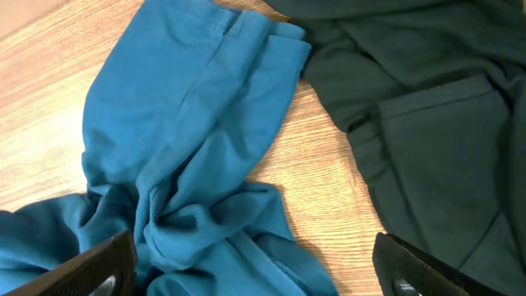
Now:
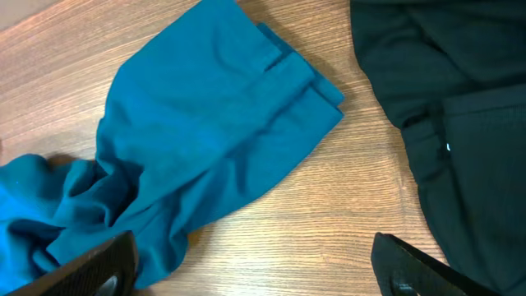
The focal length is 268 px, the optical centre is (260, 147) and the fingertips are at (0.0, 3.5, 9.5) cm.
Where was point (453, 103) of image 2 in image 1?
[386, 106]
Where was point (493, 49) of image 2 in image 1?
[416, 55]
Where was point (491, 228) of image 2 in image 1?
[432, 219]
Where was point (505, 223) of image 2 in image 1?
[443, 213]
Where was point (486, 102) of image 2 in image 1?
[414, 103]
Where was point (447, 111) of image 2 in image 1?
[383, 114]
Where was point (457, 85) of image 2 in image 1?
[389, 90]
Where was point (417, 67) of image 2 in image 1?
[354, 75]
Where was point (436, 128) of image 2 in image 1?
[376, 130]
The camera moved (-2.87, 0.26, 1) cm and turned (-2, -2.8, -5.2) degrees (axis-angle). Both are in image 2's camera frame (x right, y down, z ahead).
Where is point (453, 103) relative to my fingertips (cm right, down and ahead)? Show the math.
In image 1: (386, 106)
Lens distortion: small
With the camera's turn undone = (386, 106) rotated by (2, 2.8, 5.2) degrees = (407, 108)
Disparity in x = 407 - 453 = -46 px
Pixels from centre = 407 - 260 = 147 px
Depth = (focal length * move right - pixels from centre * move ahead) / disparity = (268 * (-2.87) - 147 * 1) / (-46) = (-769.16 - 147) / (-46) = -916.16 / (-46) = 19.9 cm
Right of the camera: about 14.5 cm
Down from the camera: about -3.3 cm
Offset = (right, down, depth) - fingertips = (14.5, -3.3, 19.9) - (0.0, 3.5, 9.5) = (14.5, -6.8, 10.4) cm
If I closed now, would that point be between the fingertips? no
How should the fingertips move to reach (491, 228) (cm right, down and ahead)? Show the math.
In image 1: (432, 219)
Lens distortion: small
With the camera's turn undone = (432, 219) rotated by (2, 2.8, 5.2) degrees = (442, 227)
Disparity in x = 442 - 491 = -49 px
Pixels from centre = 442 - 260 = 182 px
Depth = (focal length * move right - pixels from centre * move ahead) / disparity = (268 * (-2.87) - 182 * 1) / (-49) = (-769.16 - 182) / (-49) = -951.16 / (-49) = 19.4 cm
Right of the camera: about 17.0 cm
Down from the camera: about 6.0 cm
Offset = (right, down, depth) - fingertips = (17.0, 6.0, 19.4) - (0.0, 3.5, 9.5) = (17.0, 2.5, 9.9) cm
If I closed now, would that point be between the fingertips? no
